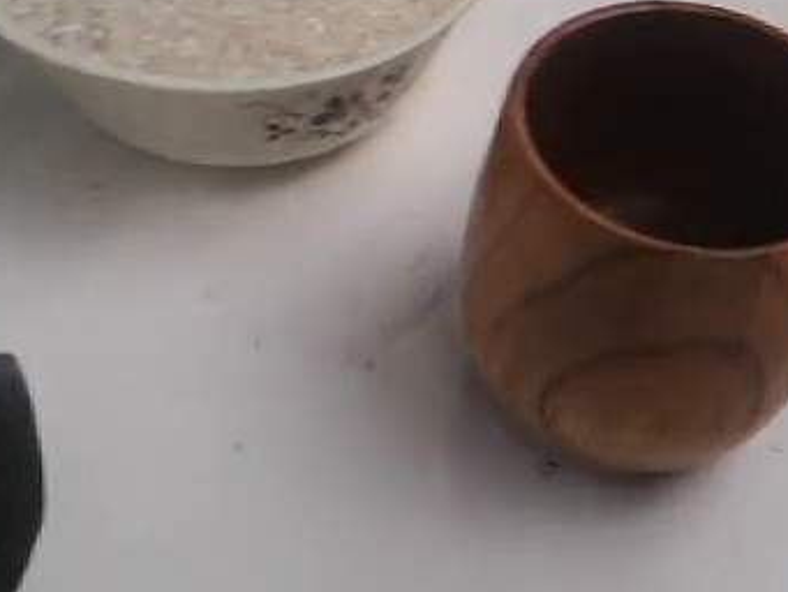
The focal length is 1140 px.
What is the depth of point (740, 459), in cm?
24.7
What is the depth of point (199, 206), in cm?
27.9
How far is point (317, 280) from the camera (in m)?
0.267
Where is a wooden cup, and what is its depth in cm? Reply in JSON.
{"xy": [668, 206], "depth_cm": 25.5}
